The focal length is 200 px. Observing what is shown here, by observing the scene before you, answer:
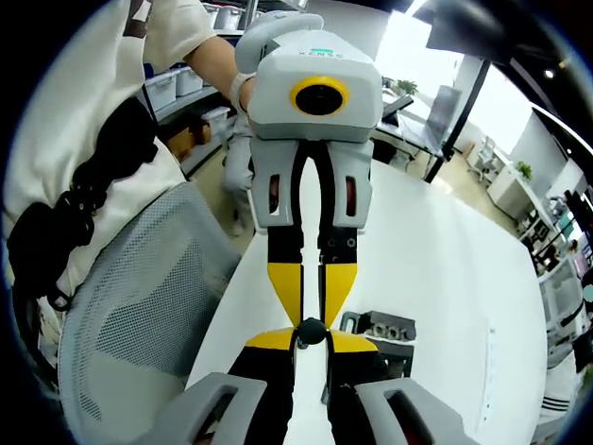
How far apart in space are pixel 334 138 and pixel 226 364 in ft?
0.964

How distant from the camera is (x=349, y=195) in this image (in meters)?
0.124

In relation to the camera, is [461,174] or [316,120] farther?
[461,174]

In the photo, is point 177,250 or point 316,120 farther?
point 177,250

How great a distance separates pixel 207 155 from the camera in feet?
4.968

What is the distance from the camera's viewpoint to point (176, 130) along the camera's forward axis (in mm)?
1223

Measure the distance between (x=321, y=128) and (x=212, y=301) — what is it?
1.017 feet

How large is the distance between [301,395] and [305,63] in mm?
330

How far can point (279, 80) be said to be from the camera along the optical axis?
0.244 ft

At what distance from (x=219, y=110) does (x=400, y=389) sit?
208.6 cm

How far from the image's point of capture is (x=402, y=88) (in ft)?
7.154

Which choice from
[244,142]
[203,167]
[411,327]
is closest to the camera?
[411,327]

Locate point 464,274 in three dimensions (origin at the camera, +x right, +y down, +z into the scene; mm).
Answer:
(414, 123, 355)

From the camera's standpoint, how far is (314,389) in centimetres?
20.4

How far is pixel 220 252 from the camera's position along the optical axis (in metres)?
0.301

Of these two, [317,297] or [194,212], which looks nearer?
[194,212]

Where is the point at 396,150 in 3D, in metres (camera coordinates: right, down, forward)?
(1.029, -0.768, 1.818)

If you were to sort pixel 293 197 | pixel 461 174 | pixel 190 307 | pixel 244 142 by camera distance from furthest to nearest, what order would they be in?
pixel 461 174, pixel 244 142, pixel 190 307, pixel 293 197

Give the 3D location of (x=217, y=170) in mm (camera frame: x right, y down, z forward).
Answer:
(-673, -447, 1578)

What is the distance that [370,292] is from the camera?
312 mm

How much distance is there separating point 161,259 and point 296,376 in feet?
0.800

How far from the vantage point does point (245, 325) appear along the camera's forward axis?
0.256 m

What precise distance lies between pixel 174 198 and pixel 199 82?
1.526 metres
